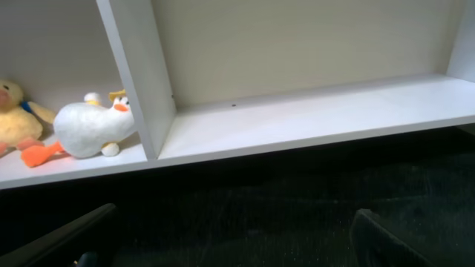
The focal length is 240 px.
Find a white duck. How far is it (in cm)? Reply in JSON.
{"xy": [91, 126], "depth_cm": 31.4}
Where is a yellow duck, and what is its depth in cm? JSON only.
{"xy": [20, 125], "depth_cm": 37.7}
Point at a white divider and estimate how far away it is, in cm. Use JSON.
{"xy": [128, 15], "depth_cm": 28.5}
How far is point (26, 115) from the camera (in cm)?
38.7
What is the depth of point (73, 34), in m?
0.381
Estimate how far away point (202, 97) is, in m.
0.473
